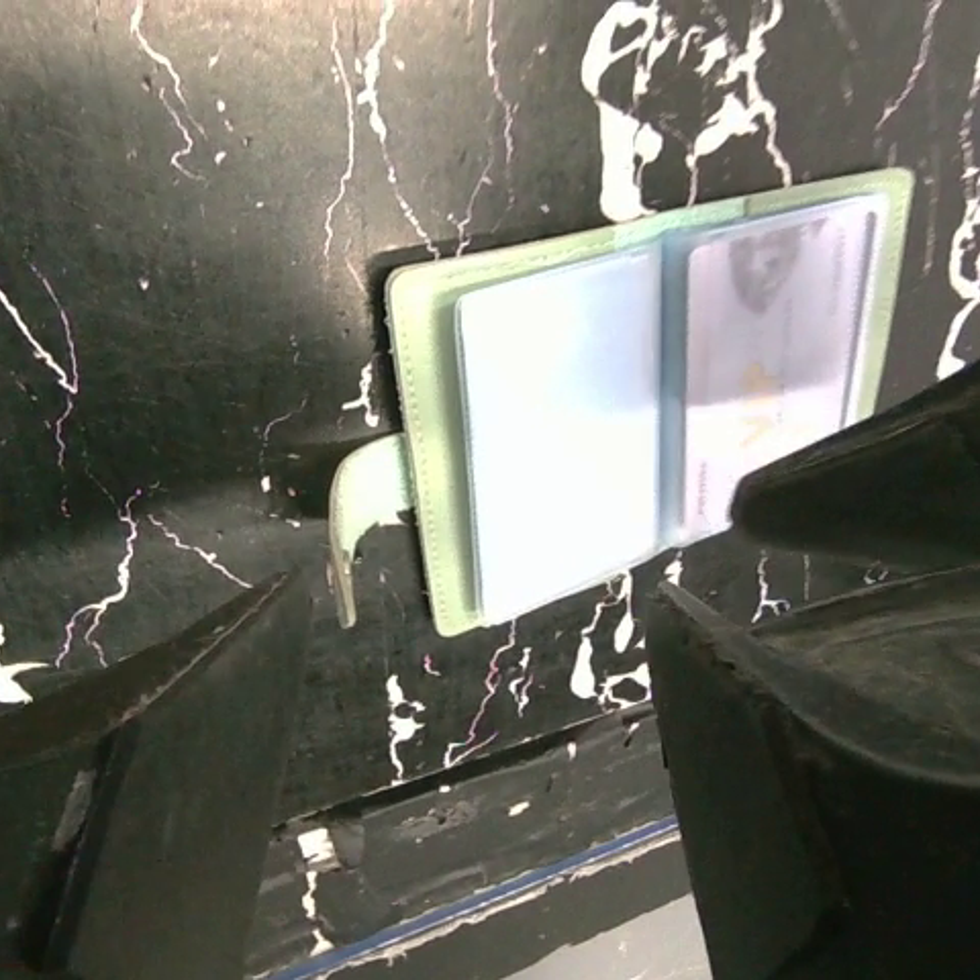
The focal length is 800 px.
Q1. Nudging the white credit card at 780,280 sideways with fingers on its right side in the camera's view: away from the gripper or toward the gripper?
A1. toward the gripper

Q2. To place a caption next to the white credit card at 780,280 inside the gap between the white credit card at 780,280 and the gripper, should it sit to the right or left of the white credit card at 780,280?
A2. left

